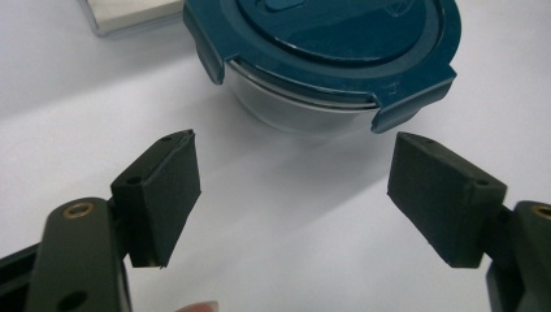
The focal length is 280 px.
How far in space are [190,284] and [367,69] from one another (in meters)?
0.140

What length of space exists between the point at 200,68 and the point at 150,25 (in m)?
0.059

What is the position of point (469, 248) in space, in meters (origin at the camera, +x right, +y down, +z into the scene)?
(0.055, 0.026, 0.079)

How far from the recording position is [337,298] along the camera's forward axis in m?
0.149

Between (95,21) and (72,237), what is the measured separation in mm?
201

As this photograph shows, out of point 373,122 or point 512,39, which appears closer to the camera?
point 373,122

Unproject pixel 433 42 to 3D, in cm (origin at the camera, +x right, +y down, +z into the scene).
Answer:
(8.5, -6.1, 15.1)

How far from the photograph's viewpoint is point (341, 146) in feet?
0.628

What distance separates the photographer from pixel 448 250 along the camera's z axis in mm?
81

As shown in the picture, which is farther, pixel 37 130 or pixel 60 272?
pixel 37 130

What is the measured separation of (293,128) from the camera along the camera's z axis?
19.0 cm

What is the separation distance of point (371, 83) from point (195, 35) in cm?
9.1

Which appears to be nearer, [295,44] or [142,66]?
[295,44]

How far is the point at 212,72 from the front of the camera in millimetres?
140

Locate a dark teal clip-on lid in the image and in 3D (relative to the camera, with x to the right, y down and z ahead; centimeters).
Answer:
[325, 44], at (2.4, -5.4, 13.7)

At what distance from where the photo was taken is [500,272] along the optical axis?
0.069m

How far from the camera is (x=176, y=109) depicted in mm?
190

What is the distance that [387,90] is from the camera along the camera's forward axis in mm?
133
